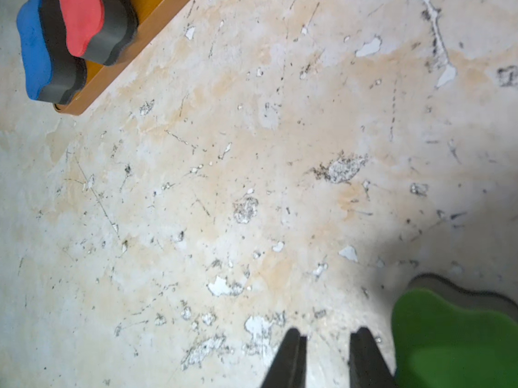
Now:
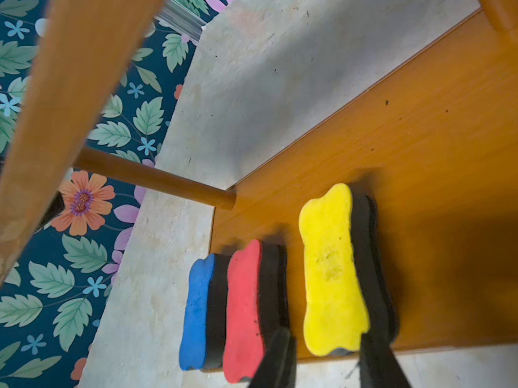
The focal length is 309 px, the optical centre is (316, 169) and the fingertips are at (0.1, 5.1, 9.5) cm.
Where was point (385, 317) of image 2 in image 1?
out of view
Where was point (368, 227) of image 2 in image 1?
out of view
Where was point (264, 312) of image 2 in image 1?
out of view
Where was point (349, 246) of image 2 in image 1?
out of view
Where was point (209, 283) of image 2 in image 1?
[40, 10]
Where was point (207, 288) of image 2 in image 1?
[38, 15]
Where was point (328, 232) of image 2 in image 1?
out of view
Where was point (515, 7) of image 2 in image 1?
out of view
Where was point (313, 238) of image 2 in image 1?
out of view
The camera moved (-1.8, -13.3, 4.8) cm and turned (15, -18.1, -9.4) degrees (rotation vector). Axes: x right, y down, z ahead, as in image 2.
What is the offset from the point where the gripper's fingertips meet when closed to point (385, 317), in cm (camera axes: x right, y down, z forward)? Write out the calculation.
In image 1: out of view, so can't triangulate
Estimated depth ≈ 12.7 cm
Right of the camera ≈ 2.8 cm
Down from the camera ≈ 5.7 cm
From the fingertips = (right, down, depth) − fingertips = (2.8, 5.7, 12.7) − (0.1, 5.1, 9.5) = (2.7, 0.6, 3.2) cm
Between the fingers? no
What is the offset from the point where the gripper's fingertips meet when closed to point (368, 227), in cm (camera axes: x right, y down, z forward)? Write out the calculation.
In image 1: out of view, so can't triangulate
Estimated depth ≈ 14.9 cm
Right of the camera ≈ 2.5 cm
Down from the camera ≈ 2.6 cm
From the fingertips = (right, down, depth) − fingertips = (2.5, 2.6, 14.9) − (0.1, 5.1, 9.5) = (2.4, -2.5, 5.4) cm
Between the fingers? no
